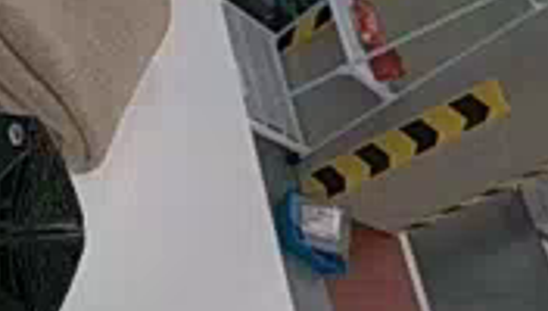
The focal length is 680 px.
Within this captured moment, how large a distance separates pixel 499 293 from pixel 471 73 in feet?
8.22

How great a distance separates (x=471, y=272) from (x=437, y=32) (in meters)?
2.06

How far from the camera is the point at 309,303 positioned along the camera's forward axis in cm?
222.1

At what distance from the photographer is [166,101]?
54.0cm

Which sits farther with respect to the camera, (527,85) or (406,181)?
(406,181)

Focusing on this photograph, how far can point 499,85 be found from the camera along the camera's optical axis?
220.4 centimetres

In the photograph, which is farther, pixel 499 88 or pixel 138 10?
pixel 499 88

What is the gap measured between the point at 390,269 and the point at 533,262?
10.711 feet

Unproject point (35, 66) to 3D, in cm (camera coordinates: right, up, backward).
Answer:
(-12.3, 4.5, -36.3)

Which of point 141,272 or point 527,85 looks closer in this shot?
point 141,272

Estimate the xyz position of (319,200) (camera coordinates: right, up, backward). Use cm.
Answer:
(17.3, -17.4, -254.7)

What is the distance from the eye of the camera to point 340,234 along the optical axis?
2326 millimetres

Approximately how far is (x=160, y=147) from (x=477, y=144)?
82.49 inches

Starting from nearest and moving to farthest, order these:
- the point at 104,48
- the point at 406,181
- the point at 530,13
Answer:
the point at 104,48 → the point at 530,13 → the point at 406,181

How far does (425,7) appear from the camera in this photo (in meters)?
2.44

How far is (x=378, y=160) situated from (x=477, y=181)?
0.58 m

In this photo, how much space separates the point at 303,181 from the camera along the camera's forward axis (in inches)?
100.01

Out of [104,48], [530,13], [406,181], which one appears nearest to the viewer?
[104,48]

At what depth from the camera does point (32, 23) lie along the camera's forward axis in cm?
36.4

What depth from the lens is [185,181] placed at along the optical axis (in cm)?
50.9

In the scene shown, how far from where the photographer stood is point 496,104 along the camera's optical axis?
7.269 ft

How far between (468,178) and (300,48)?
0.85 meters

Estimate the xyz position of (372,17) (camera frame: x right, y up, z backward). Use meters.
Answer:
(0.333, 0.460, -2.316)
